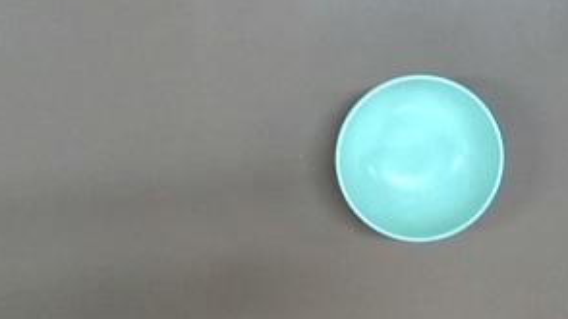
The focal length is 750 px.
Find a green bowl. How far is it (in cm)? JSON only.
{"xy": [418, 153], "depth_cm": 64.0}
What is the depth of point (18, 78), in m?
0.641
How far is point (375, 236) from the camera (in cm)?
65.8
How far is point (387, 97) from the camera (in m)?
0.620
